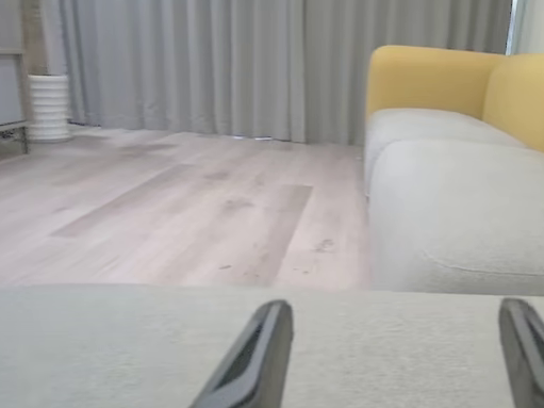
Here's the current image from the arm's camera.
What depth would a depth sensor at the camera report for point (328, 102)?

about 3.68 meters

Report the depth value at point (268, 218).

about 1.95 meters

How much depth separates point (150, 188) from point (344, 46)?

about 1.25 meters

